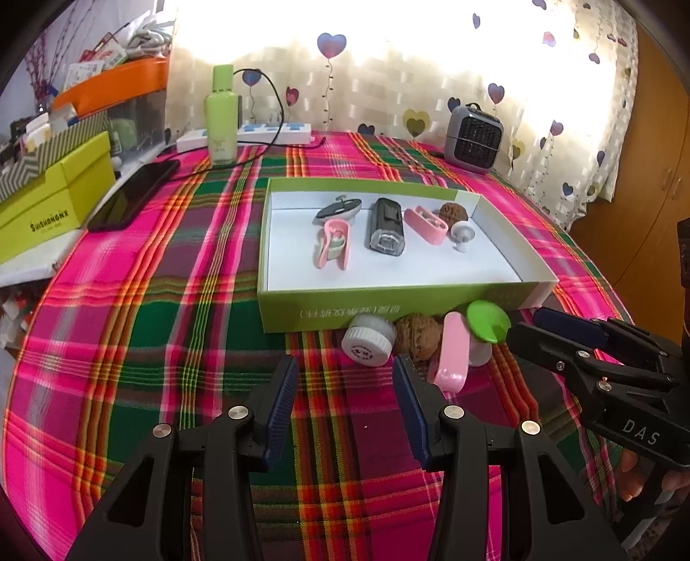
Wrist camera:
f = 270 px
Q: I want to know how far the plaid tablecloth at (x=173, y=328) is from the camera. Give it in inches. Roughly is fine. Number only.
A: 6
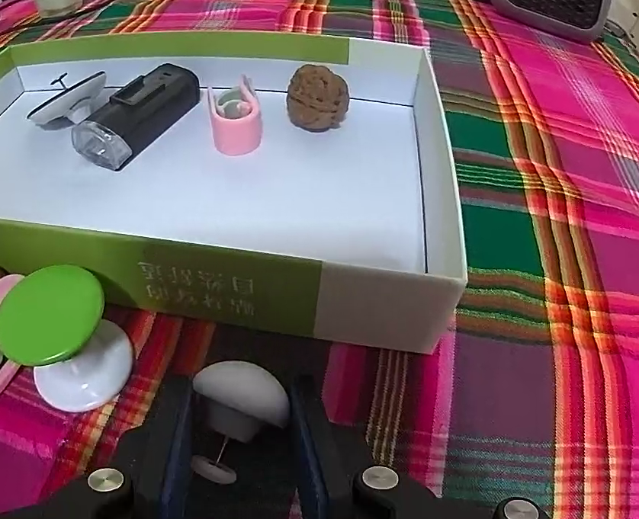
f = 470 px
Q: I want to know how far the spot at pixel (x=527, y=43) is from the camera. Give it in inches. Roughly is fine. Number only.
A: 13
